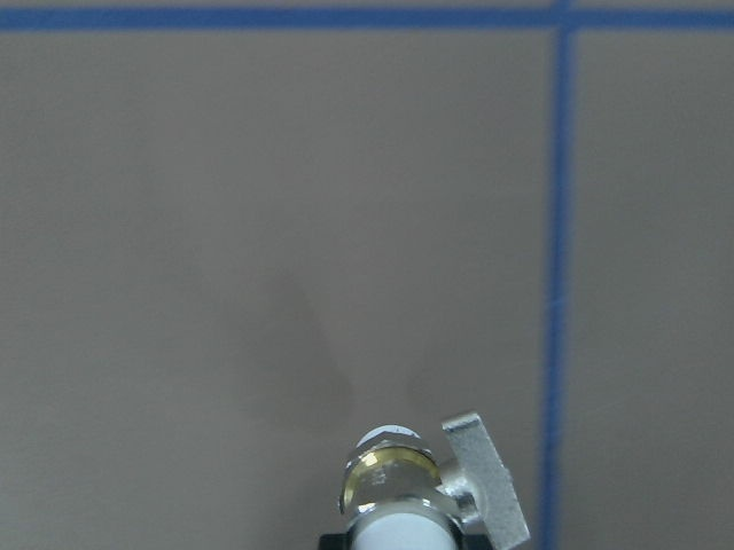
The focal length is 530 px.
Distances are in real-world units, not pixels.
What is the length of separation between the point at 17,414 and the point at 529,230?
0.963 ft

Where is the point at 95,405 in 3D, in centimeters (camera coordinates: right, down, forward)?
(-14.3, 6.8, 28.1)

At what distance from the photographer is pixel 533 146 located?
0.30 metres

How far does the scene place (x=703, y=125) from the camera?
0.32 meters

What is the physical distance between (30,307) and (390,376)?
19.3 cm

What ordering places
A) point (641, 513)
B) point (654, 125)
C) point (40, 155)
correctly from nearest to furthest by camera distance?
point (40, 155)
point (654, 125)
point (641, 513)

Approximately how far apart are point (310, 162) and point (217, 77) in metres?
0.06

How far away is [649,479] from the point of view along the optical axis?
0.33 meters

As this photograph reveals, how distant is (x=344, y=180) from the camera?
289 millimetres

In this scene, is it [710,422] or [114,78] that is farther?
[710,422]

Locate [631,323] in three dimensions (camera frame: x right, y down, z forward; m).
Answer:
(0.159, 0.028, 0.320)

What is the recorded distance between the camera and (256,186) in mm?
282

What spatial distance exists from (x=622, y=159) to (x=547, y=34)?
3.28 inches

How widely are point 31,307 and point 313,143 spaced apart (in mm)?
168

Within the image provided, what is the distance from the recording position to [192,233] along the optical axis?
28.0 cm

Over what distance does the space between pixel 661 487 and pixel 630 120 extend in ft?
0.74

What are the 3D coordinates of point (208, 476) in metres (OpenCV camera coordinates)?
(-0.087, 0.109, 0.292)

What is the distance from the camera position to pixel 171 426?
0.943ft

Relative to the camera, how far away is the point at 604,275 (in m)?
0.32

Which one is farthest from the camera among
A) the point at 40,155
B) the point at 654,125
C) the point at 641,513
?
the point at 641,513

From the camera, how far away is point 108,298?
0.28 metres

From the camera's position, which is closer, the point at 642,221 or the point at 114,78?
the point at 114,78
